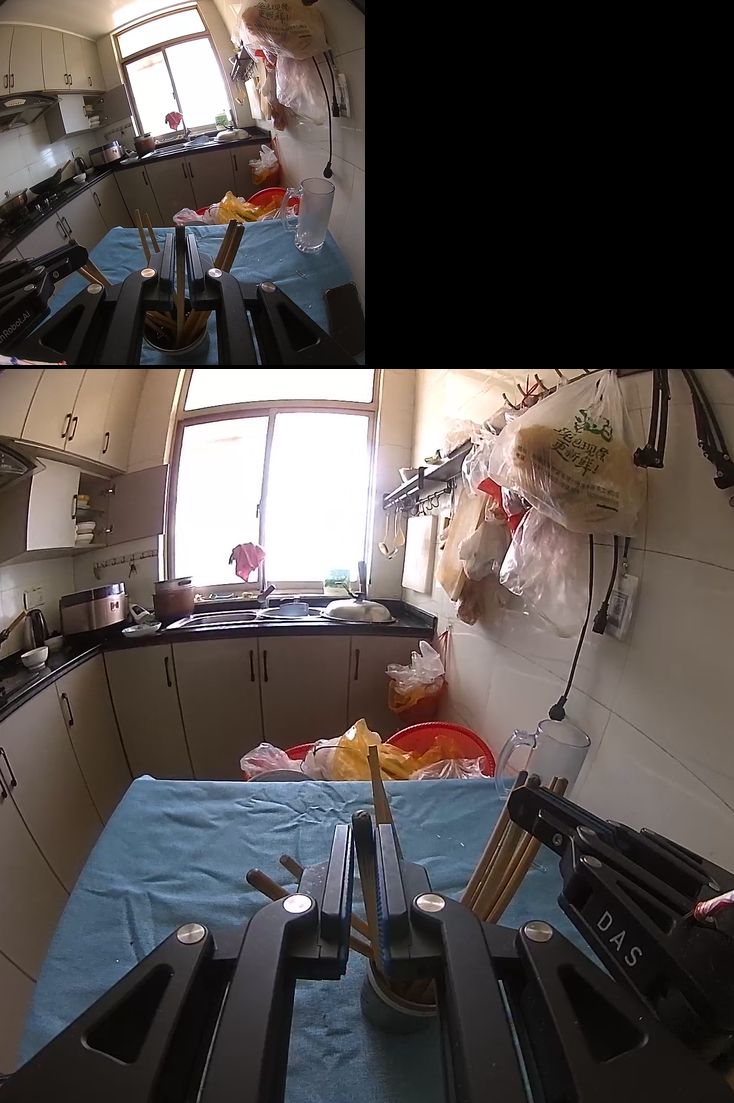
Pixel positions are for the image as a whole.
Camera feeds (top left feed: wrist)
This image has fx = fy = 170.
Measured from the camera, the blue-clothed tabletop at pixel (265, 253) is 13.5 in away.
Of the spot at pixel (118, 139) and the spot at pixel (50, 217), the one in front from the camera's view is the spot at pixel (50, 217).
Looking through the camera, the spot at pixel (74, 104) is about 55.7 in away.
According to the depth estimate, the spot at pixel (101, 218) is 53.0 in from the camera.
